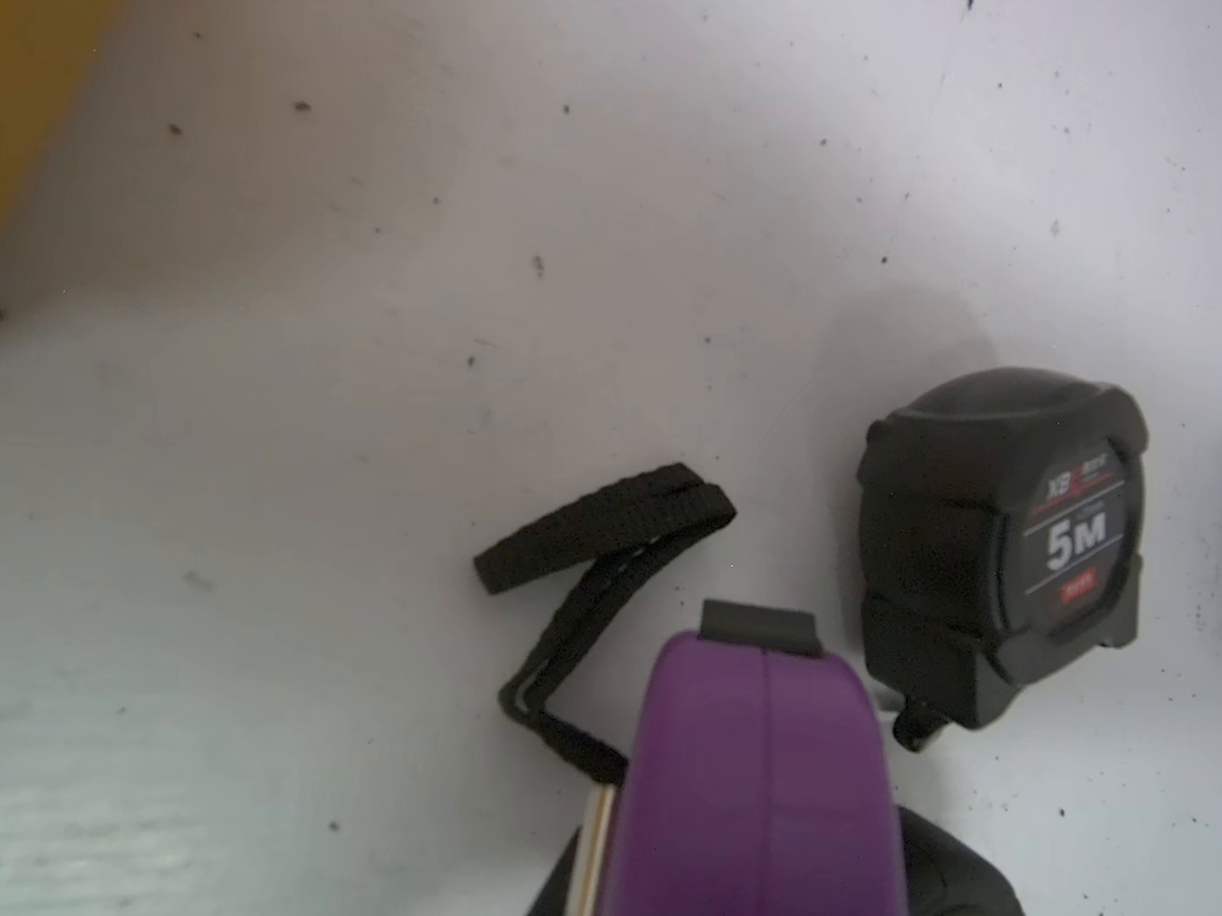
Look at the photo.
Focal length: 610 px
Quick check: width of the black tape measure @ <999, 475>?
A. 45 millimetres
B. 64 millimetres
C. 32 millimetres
B.
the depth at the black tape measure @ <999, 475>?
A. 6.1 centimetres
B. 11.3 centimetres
B.
